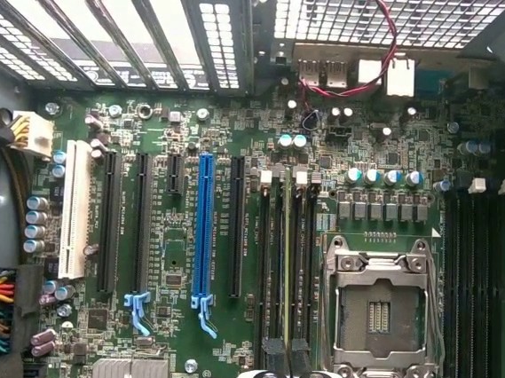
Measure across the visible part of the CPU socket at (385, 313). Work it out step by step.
True size ~ 6.2 cm
Opposite edges: (335, 315), (428, 312)
Size in the image = sqrt((428 - 335)**2 + (315 - 312)**2) = 93 px
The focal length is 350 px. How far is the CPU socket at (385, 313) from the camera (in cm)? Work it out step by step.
Distance = focal length * true size / size in the image = 350 * 6.2 / 93 = 23.3 cm
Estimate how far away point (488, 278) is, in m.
0.233
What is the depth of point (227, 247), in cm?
23.0
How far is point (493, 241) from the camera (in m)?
0.233
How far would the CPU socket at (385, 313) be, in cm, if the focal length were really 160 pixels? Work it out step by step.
Distance = focal length * true size / size in the image = 160 * 6.2 / 93 = 10.7 cm
